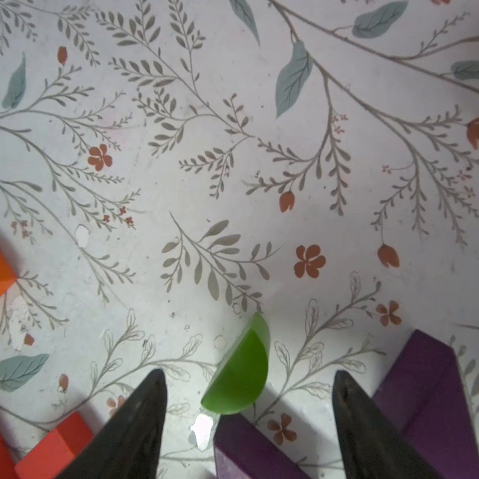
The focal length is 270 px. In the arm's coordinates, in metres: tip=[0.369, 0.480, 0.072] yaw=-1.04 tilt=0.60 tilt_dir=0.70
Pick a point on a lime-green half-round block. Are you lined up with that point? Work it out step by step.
Lime-green half-round block: at (240, 373)
Where the gripper would land if lowered straight down: (255, 373)
Gap right in the image: about -0.006 m
Gap up in the image: about -0.001 m
Image right, in the arm's axes = (cos(yaw), sin(yaw)) = (cos(-1.04), sin(-1.04)) = (0.506, -0.862)
Image up, in the arm's axes = (-sin(yaw), cos(yaw)) = (0.862, 0.506)
Move = gap right * image right + gap up * image up = -0.006 * (0.506, -0.862) + (-0.001) * (0.862, 0.506) = (-0.004, 0.005) m
Goal = tip + move = (0.369, 0.480) + (-0.004, 0.005) = (0.365, 0.485) m
Length of the move = sqrt((-0.004)^2 + 0.005^2) = 0.006 m
Lined up (within 0.02 m)? 0.006 < 0.02, so yes
